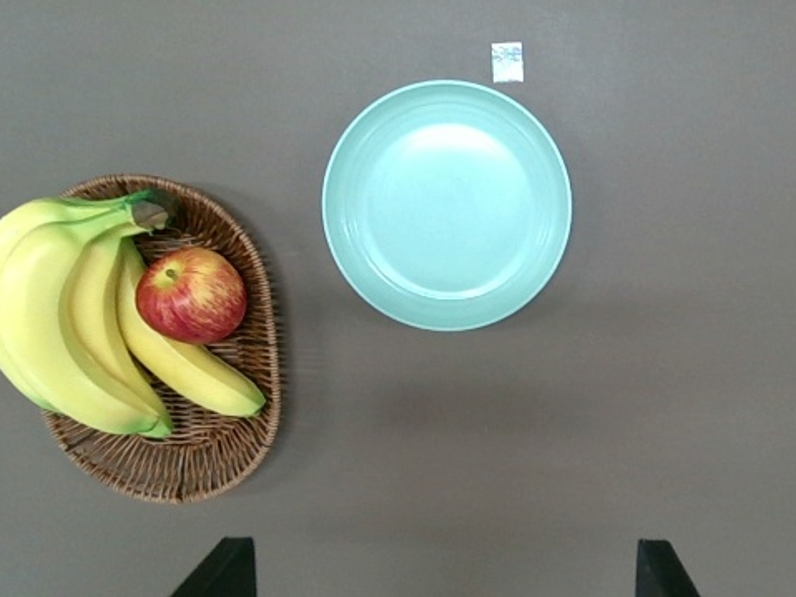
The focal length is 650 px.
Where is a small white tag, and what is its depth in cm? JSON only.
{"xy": [509, 60], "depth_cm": 51.0}
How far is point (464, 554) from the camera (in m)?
0.605
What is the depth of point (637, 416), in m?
0.575
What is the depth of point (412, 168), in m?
0.521
